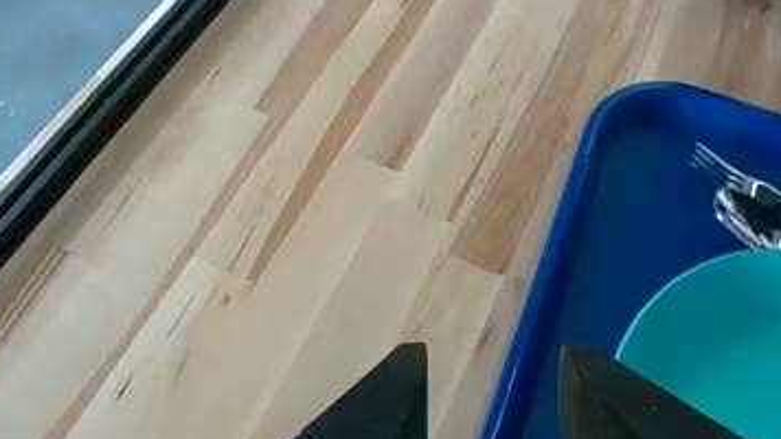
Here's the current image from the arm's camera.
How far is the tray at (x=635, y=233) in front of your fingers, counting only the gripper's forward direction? About 34.6 centimeters.
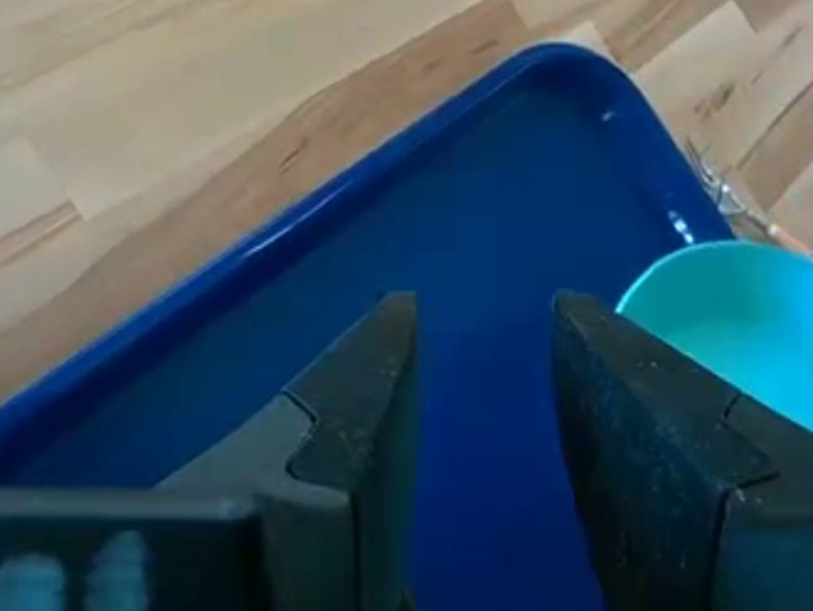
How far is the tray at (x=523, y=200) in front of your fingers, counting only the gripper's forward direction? About 32.9 centimeters.
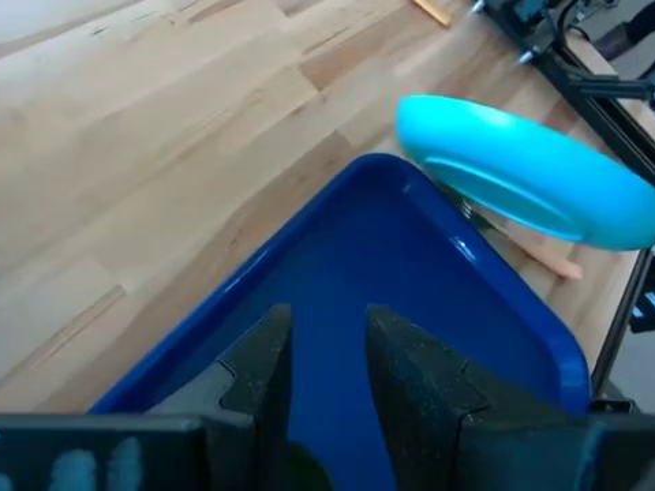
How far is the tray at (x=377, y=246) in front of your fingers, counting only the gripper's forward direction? About 33.2 centimeters.
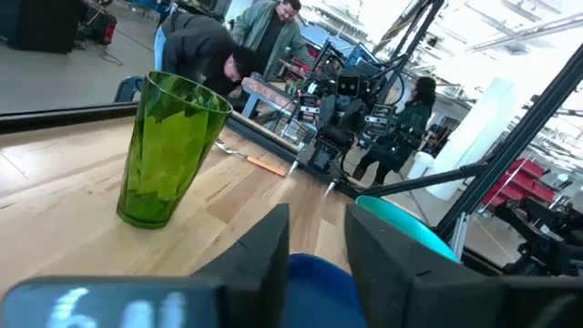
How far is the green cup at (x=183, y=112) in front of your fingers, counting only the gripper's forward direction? About 17.8 centimeters.
